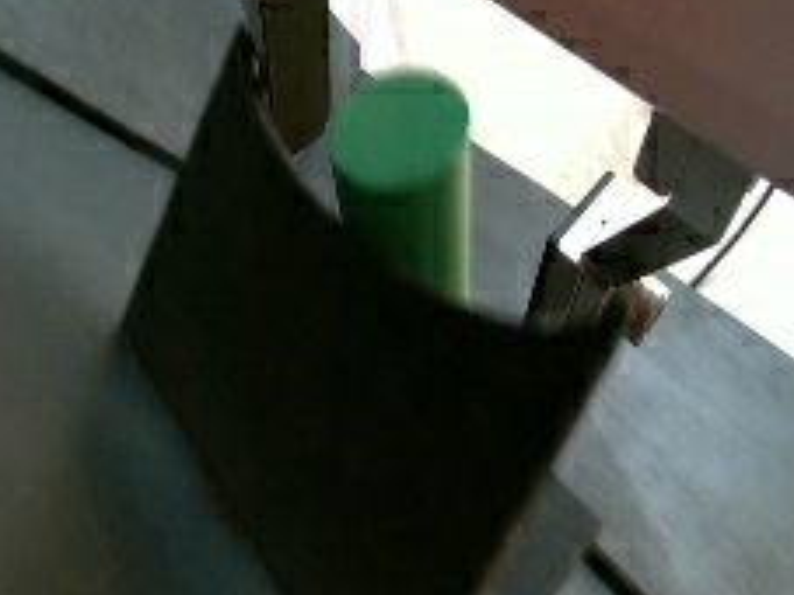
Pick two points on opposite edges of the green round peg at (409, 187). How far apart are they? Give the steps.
Real span: about 2.9 cm
Edge pixels: (337, 187), (466, 187)
Apparent span = 466 - 337 = 129 px
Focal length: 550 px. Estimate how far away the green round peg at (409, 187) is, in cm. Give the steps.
Depth = focal length * real span / apparent span = 550 * 2.9 / 129 = 12.4 cm
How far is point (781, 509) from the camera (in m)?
0.302
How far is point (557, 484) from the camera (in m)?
0.186
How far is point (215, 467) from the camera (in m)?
0.136
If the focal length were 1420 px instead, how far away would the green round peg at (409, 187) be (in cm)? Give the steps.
Depth = focal length * real span / apparent span = 1420 * 2.9 / 129 = 31.9 cm
